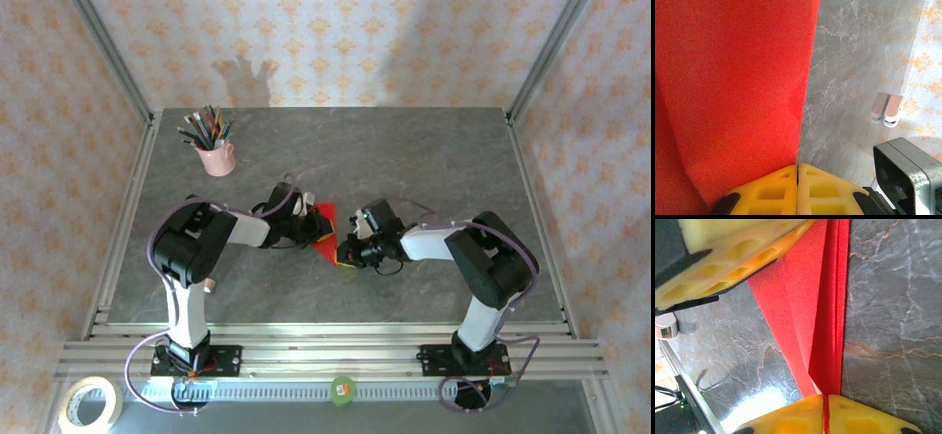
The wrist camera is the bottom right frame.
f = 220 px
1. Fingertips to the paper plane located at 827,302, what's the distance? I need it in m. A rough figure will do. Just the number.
0.05
